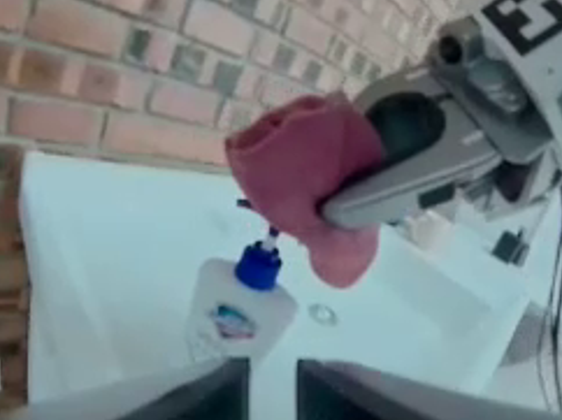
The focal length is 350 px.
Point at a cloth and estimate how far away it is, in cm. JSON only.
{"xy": [307, 145], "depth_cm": 17.6}
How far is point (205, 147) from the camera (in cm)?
57.2
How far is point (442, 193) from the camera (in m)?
0.180
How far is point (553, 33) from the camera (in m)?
0.127
